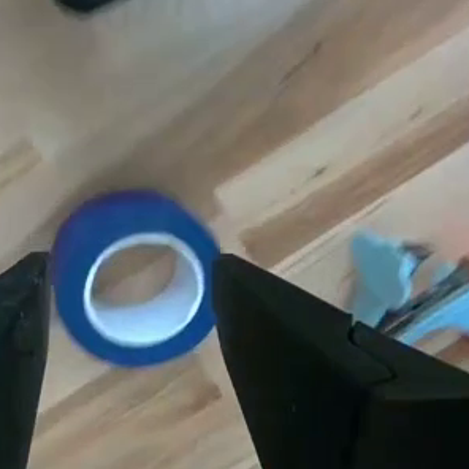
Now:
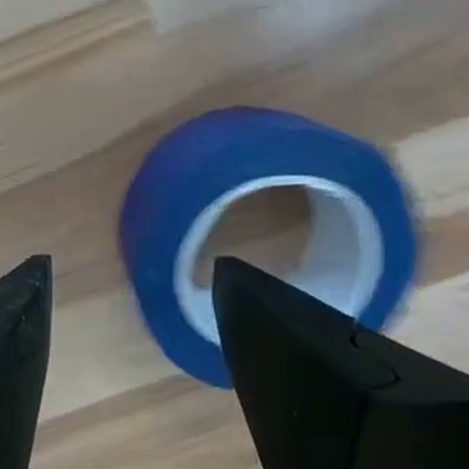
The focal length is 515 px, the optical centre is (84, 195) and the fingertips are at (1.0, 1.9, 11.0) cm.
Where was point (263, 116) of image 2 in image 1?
[122, 198]
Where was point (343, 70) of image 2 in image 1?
[166, 155]
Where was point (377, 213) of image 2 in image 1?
[198, 254]
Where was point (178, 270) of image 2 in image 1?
[85, 301]
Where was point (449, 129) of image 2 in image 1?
[244, 173]
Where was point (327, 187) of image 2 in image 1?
[165, 240]
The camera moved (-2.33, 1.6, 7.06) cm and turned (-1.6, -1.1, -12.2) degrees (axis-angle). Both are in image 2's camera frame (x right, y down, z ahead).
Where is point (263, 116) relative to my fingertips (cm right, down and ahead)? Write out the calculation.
In image 1: (122, 198)
Lens distortion: small
Corrected for the turn = (122, 198) rotated by (1.6, 1.1, 12.2) degrees = (132, 193)
Parallax in x = 132 - 263 = -131 px
Pixels from centre = 132 - 84 = 48 px
Depth = (focal length * move right - pixels from centre * move ahead) / parallax = (515 * (-2.33) - 48 * 7.06) / (-131) = (-1199.95 - 338.88) / (-131) = -1538.83 / (-131) = 11.7 cm
Right of the camera = (x - centre x) * depth / focal length = (263 - 84) * 11.7 / 515 = 4.1 cm
Down from the camera = (y - centre y) * depth / focal length = (116 - 195) * 11.7 / 515 = -1.8 cm
Offset = (right, down, depth) - fingertips = (4.1, -1.8, 11.7) - (1.0, 1.9, 11.0) = (3.1, -3.7, 0.7) cm
Is that point where the fingertips would close? no
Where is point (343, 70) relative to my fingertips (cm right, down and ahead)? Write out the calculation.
In image 1: (166, 155)
Lens distortion: small
Corrected for the turn = (166, 155) rotated by (1.6, 1.1, 12.2) degrees = (184, 160)
Parallax in x = 184 - 343 = -159 px
Pixels from centre = 184 - 84 = 100 px
Depth = (focal length * move right - pixels from centre * move ahead) / parallax = (515 * (-2.33) - 100 * 7.06) / (-159) = (-1199.95 - 706) / (-159) = -1905.95 / (-159) = 12.0 cm
Right of the camera = (x - centre x) * depth / focal length = (343 - 84) * 12.0 / 515 = 6.0 cm
Down from the camera = (y - centre y) * depth / focal length = (70 - 195) * 12.0 / 515 = -2.9 cm
Offset = (right, down, depth) - fingertips = (6.0, -2.9, 12.0) - (1.0, 1.9, 11.0) = (5.0, -4.8, 1.0) cm
Is that point where the fingertips would close? no
